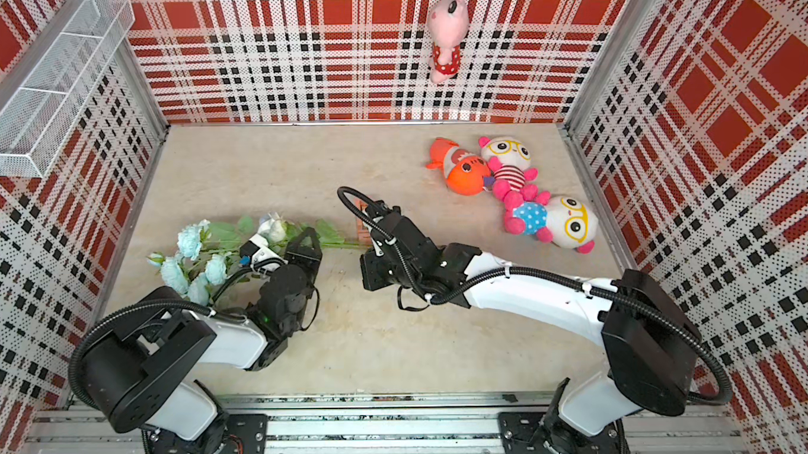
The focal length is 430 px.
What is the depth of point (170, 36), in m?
1.056
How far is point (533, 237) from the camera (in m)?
0.980
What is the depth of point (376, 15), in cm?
102.9
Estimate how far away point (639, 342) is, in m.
0.433
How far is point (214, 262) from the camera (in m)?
0.811
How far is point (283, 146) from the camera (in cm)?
120.0
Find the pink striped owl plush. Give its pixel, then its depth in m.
(510, 160), 1.064 m
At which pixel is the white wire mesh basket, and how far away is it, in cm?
(31, 129), 71.0 cm
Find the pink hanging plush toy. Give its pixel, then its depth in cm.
(448, 16), 91.6 cm
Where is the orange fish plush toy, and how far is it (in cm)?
(465, 173), 101.3 cm
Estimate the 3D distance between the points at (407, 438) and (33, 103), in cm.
86.1
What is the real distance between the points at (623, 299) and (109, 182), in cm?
103.4
